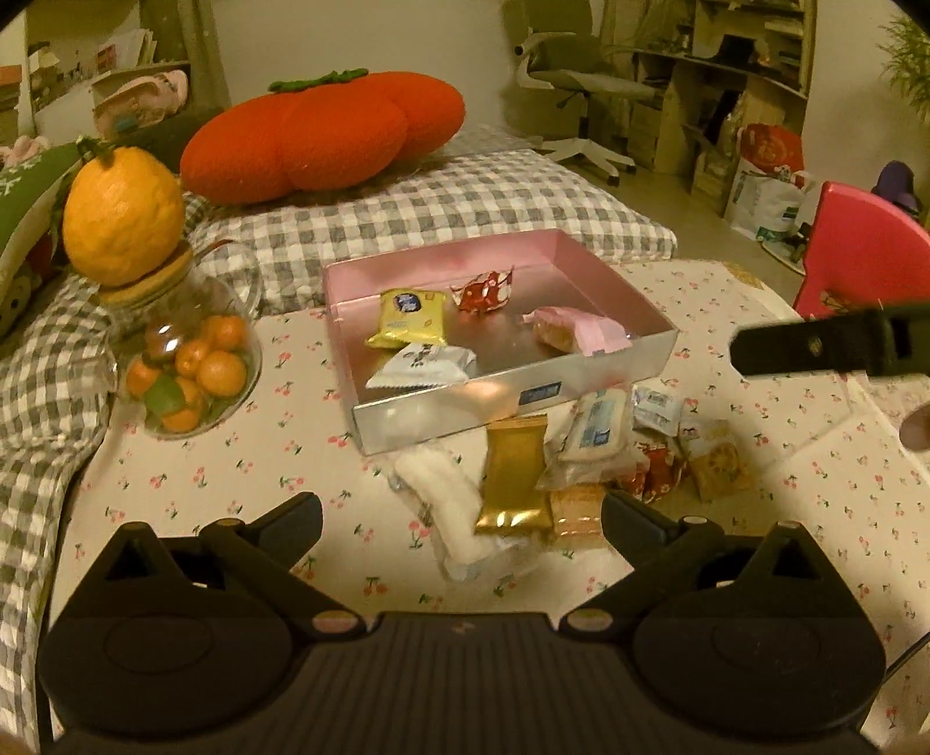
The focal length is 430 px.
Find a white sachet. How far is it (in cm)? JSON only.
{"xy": [421, 365], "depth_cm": 28.3}
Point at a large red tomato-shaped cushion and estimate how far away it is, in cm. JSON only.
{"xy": [430, 103], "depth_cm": 40.6}
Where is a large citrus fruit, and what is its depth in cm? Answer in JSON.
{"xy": [124, 208], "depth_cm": 18.6}
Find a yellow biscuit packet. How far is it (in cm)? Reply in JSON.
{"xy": [411, 313], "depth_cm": 35.3}
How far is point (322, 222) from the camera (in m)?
0.398
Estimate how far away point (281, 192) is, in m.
0.395
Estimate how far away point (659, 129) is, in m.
1.792
